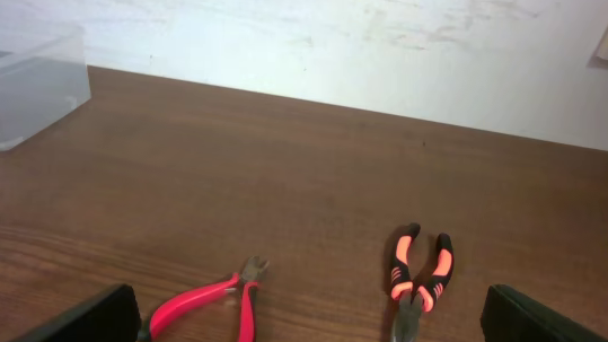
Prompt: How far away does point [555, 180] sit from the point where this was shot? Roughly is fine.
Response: 0.50 metres

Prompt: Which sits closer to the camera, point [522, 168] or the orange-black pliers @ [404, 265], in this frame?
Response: The orange-black pliers @ [404, 265]

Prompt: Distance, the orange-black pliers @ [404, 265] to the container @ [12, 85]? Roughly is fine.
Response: 0.45 metres

